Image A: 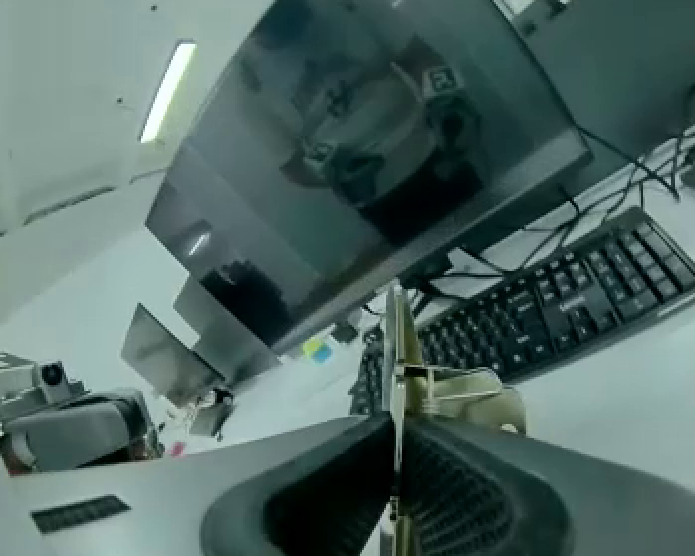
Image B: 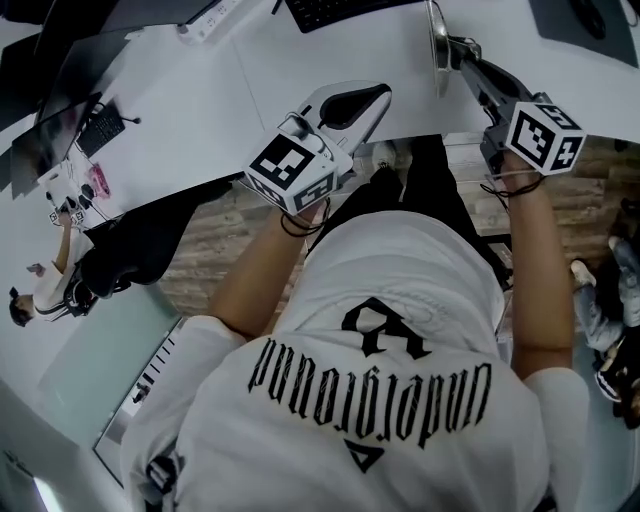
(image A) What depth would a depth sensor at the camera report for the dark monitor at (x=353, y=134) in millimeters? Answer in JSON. {"value_mm": 328}
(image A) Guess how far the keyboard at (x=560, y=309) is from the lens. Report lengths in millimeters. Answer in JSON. {"value_mm": 252}
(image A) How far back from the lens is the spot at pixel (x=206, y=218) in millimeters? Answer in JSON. {"value_mm": 472}
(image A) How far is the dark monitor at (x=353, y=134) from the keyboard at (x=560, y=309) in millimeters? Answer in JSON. {"value_mm": 296}
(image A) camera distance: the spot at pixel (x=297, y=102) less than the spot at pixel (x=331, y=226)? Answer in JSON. {"value": true}
